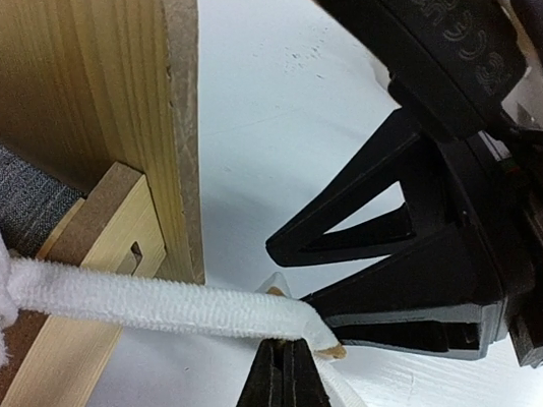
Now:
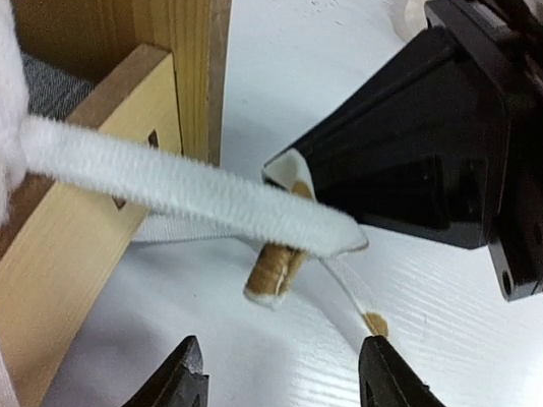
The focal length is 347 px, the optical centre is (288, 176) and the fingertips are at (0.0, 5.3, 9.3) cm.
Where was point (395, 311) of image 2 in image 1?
[382, 373]
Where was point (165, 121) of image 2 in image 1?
[145, 230]
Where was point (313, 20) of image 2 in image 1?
[295, 75]
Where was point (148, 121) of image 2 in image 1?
[129, 236]
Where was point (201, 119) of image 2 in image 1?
[180, 225]
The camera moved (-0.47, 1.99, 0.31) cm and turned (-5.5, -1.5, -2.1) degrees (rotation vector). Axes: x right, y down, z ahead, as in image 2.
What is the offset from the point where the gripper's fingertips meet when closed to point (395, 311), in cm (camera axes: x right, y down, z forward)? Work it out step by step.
Match in image 1: (382, 373)
Lens distortion: too large to triangulate
Depth by eye ≈ 15.9 cm
Right of the camera ≈ 5.4 cm
Down from the camera ≈ 6.8 cm
Offset = (right, down, depth) - fingertips = (5.4, 6.8, 15.9) - (0.0, 5.3, 9.3) = (5.4, 1.5, 6.6) cm
Would closing now pinch that exact spot? no
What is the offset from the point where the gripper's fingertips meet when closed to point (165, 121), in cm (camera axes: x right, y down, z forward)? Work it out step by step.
Match in image 1: (145, 230)
Lens distortion: too large to triangulate
Depth by eye ≈ 8.9 cm
Right of the camera ≈ -3.3 cm
Down from the camera ≈ -1.5 cm
Offset = (right, down, depth) - fingertips = (-3.3, -1.5, 8.9) - (0.0, 5.3, 9.3) = (-3.3, -6.8, -0.4) cm
Would closing now pinch that exact spot? no
